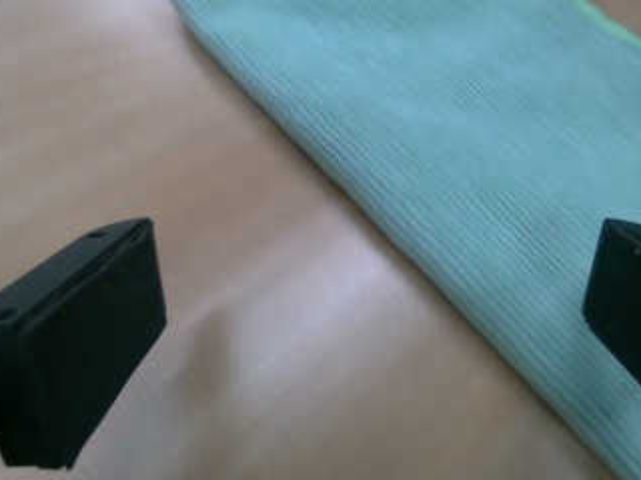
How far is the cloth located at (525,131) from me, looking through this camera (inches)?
Approximately 5.6 in.
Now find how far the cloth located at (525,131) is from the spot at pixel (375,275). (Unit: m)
Roughly 0.074 m.
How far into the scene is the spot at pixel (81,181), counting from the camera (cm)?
About 13.7 cm.
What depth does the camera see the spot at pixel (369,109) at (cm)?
Approximately 14.7 cm.
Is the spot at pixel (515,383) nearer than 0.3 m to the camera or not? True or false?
true
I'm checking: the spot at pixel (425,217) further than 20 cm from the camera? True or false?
false
